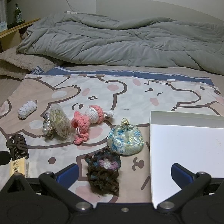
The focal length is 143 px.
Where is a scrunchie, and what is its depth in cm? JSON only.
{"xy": [103, 169], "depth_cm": 26.3}
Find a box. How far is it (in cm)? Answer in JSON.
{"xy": [200, 145], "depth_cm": 35.8}
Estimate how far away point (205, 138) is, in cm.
37.5
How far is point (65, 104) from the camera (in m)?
0.47
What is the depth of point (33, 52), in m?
0.59
